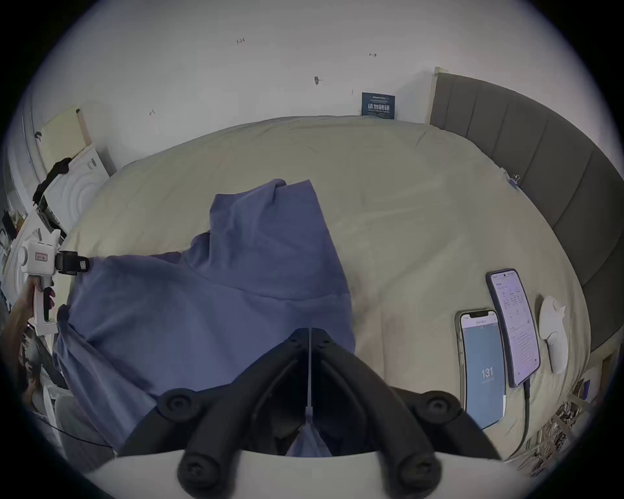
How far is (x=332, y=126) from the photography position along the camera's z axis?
1.786ft

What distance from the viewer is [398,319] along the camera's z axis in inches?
6.54

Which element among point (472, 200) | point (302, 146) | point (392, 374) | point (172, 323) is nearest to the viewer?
point (392, 374)

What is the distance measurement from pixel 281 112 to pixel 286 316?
97.2 cm

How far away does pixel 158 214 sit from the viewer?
0.297 meters

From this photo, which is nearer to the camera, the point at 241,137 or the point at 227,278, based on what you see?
the point at 227,278

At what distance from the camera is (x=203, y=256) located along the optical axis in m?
0.212

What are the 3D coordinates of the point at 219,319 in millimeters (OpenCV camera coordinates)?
(-96, 72, 166)

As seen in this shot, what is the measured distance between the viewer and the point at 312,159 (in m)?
0.367

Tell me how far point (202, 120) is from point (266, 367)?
1168mm

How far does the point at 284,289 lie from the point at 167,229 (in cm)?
25.7

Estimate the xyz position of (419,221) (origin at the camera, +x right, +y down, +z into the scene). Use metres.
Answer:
(0.156, -0.041, 0.238)

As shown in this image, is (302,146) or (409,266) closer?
(409,266)

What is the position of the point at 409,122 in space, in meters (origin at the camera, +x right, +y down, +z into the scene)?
(0.457, -0.600, 0.658)

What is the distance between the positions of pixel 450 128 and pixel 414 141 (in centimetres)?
34.5

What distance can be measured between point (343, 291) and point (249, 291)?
9.7 cm

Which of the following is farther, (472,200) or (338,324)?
(472,200)

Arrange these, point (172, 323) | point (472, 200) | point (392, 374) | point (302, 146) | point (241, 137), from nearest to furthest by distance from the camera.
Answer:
point (392, 374), point (172, 323), point (472, 200), point (302, 146), point (241, 137)

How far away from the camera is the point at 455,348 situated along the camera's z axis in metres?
0.138

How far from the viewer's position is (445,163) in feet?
1.119

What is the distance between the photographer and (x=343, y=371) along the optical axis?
0.209ft

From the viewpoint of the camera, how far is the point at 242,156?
0.423 meters

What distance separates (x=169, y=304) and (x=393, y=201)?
0.348 m
